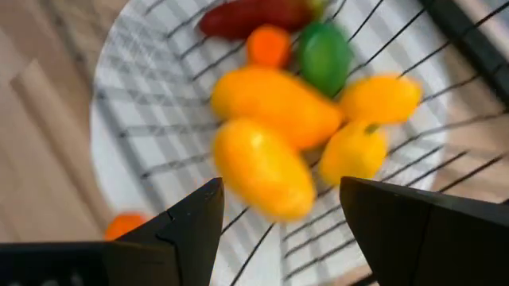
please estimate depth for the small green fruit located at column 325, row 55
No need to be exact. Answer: I'd estimate 8 in.
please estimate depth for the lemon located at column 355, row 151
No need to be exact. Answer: I'd estimate 8 in.
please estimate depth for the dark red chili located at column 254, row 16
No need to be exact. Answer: I'd estimate 9 in.
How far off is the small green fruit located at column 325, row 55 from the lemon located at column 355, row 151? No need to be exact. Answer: The distance is about 3 in.
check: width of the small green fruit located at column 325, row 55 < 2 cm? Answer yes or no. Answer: no
